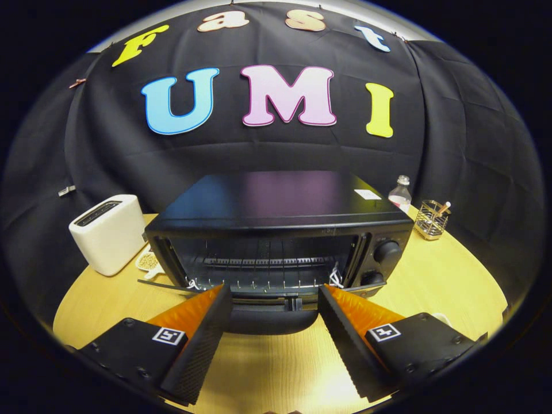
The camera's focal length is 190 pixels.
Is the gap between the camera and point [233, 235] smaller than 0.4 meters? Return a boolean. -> true
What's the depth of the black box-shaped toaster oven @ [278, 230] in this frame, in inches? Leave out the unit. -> 7.1
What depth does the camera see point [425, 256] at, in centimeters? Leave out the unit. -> 35.2
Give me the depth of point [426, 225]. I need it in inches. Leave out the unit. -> 17.2
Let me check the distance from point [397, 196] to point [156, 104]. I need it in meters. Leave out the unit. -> 0.887
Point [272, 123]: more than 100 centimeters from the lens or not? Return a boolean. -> false
